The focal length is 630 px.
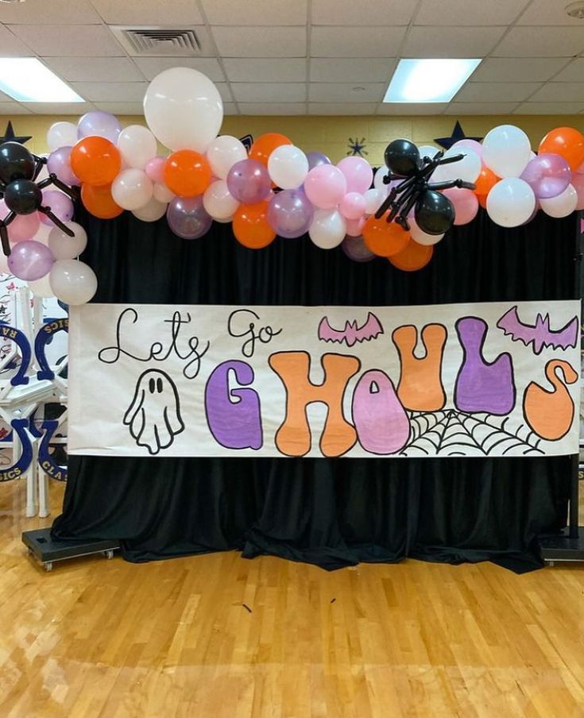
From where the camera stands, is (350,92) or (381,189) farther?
(350,92)

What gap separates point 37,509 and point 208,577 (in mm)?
1566

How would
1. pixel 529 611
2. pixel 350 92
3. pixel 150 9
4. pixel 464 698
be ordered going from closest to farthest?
1. pixel 464 698
2. pixel 529 611
3. pixel 150 9
4. pixel 350 92

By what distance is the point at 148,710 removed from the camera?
202cm

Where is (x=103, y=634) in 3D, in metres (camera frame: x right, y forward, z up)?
(-0.75, 2.49, -1.09)

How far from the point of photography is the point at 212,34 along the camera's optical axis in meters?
4.05

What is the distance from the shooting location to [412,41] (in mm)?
4141

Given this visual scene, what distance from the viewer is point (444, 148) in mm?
2900

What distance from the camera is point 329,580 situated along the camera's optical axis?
2967 millimetres

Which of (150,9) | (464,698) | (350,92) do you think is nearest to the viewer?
(464,698)

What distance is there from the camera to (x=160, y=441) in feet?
10.3

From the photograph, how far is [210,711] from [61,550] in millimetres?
1401

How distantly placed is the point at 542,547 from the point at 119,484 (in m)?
2.15

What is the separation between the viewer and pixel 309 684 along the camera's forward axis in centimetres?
216

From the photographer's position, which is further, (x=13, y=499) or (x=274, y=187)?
(x=13, y=499)

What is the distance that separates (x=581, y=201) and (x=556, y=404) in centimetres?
99

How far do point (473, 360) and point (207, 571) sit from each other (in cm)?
168

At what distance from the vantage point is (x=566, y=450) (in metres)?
3.12

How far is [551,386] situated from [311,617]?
1619 mm

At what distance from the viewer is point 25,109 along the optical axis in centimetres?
555

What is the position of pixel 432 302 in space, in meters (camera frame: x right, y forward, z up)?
(0.71, 3.19, 0.29)

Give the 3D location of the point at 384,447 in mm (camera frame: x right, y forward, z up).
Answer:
(464, 3131, -442)

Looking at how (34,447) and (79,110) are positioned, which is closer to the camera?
(34,447)
